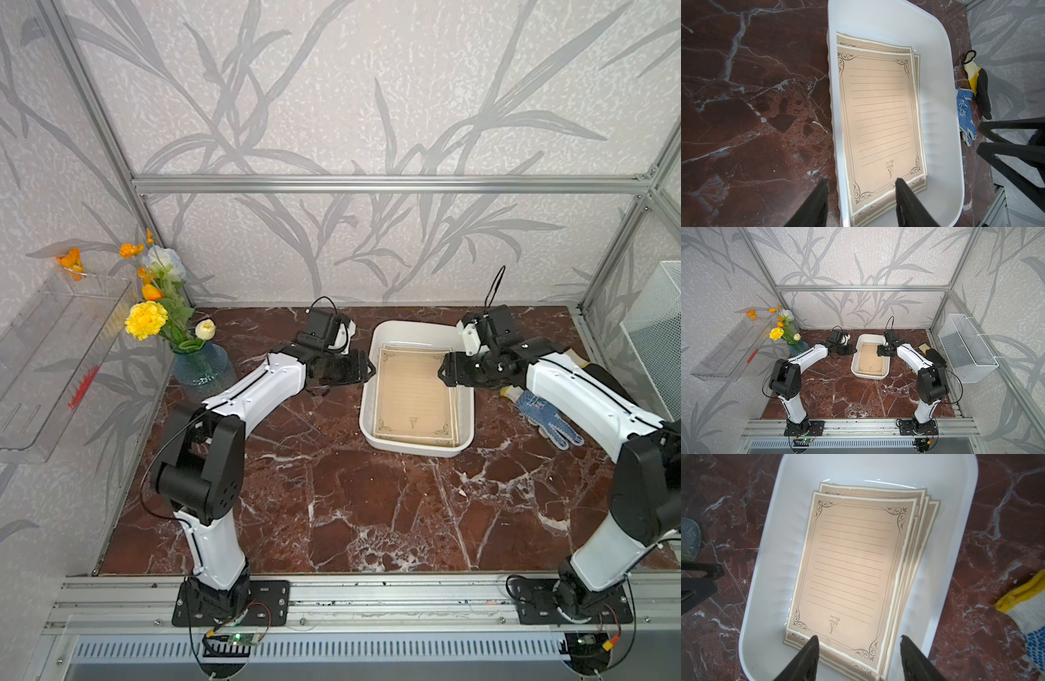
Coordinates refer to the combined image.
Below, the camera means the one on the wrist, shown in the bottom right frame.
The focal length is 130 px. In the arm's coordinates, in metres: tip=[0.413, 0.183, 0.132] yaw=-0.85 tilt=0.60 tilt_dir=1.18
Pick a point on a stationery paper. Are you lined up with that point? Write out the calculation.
Stationery paper: pixel (848, 564)
Spot straight below the gripper: (880, 607)
Gap right in the image: about -0.055 m
Gap up in the image: about 0.065 m
Image right, in the arm's axes = (cos(yaw), sin(yaw)) = (cos(-0.85), sin(-0.85)) = (0.660, -0.751)
Image up, in the arm's axes = (-sin(yaw), cos(yaw)) = (0.751, 0.660)
Move = gap right * image right + gap up * image up = -0.055 * (0.660, -0.751) + 0.065 * (0.751, 0.660) = (0.013, 0.084) m
Target = tip + move = (0.413, 0.183) + (0.013, 0.084) = (0.426, 0.267) m
Distance to move = sqrt(0.013^2 + 0.084^2) = 0.085 m
Lined up (within 0.02 m)? 0.085 >= 0.02, so no
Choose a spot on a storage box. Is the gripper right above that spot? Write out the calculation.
Storage box: pixel (763, 591)
Spot straight below the gripper: (880, 607)
Gap right in the image: about -0.181 m
Gap up in the image: about 0.021 m
Image right, in the arm's axes = (cos(yaw), sin(yaw)) = (cos(-0.85), sin(-0.85)) = (0.660, -0.751)
Image up, in the arm's axes = (-sin(yaw), cos(yaw)) = (0.751, 0.660)
Move = gap right * image right + gap up * image up = -0.181 * (0.660, -0.751) + 0.021 * (0.751, 0.660) = (-0.104, 0.150) m
Target = tip + move = (0.413, 0.183) + (-0.104, 0.150) = (0.309, 0.333) m
Distance to move = sqrt((-0.104)^2 + 0.150^2) = 0.183 m
Lined up (within 0.02 m)? 0.183 >= 0.02, so no
